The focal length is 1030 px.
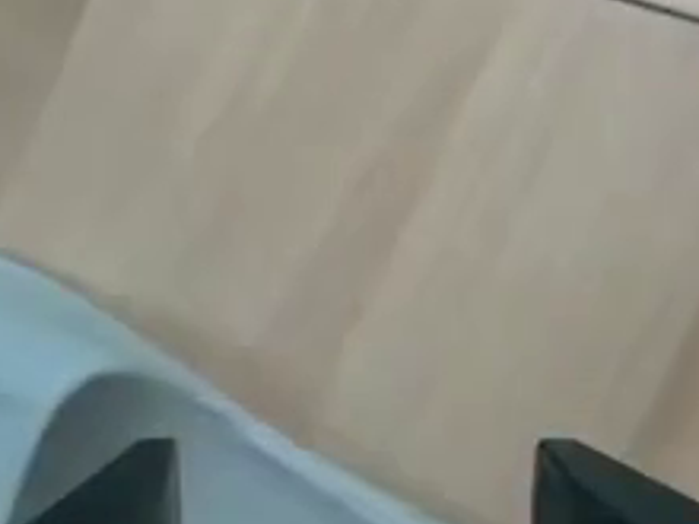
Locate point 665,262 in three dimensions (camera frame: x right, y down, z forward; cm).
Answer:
(7.0, 0.0, 23.6)

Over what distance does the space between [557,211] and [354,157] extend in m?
0.055

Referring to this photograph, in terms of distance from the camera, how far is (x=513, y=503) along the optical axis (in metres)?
0.239

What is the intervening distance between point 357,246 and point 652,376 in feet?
0.258

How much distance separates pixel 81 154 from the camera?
1.000 feet

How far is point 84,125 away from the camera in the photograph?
30.7 centimetres

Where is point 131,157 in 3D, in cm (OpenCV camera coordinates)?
(-6.4, -3.0, 29.8)

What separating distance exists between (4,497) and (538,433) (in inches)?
4.71

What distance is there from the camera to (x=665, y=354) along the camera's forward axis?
232mm

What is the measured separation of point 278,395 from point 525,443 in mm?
65

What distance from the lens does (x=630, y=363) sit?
235 mm

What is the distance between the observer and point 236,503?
9.27 inches

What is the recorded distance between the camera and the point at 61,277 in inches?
11.79

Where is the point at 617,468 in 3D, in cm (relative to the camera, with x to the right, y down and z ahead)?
(2.5, 2.0, 9.9)

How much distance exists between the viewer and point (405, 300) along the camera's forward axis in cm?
25.8

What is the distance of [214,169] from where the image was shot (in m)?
0.286

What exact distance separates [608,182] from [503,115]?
31 mm
